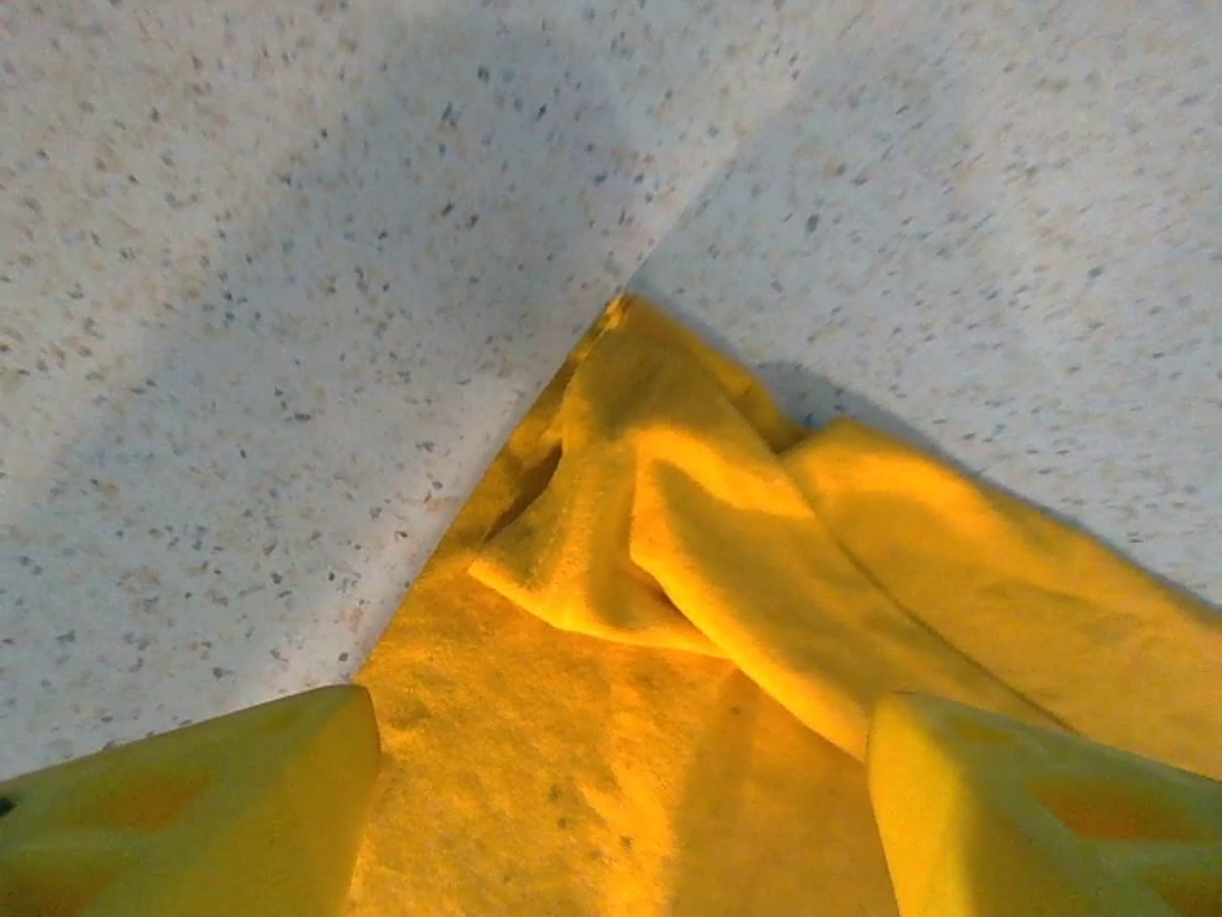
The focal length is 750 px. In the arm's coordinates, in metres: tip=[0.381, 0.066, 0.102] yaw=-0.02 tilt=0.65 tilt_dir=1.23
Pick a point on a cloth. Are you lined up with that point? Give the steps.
Cloth: at (638, 658)
Where the gripper would land, going straight down: (537, 649)
Error right in the picture ≈ 0.025 m
Error up in the picture ≈ -0.002 m
Picture right, in the arm's axes = (cos(yaw), sin(yaw)) = (cos(-0.02), sin(-0.02)) = (1.000, -0.020)
Picture up, in the arm's axes = (-sin(yaw), cos(yaw)) = (0.020, 1.000)
Move = error right × picture right + error up × picture up = 0.025 × (1.000, -0.020) + (-0.002) × (0.020, 1.000) = (0.025, -0.003) m
Goal = tip + move = (0.381, 0.066) + (0.025, -0.003) = (0.406, 0.063) m
Length of the move = √(0.025² + (-0.003)²) = 0.025 m
Lined up (within 0.02 m)? 0.025 ≥ 0.02, so no
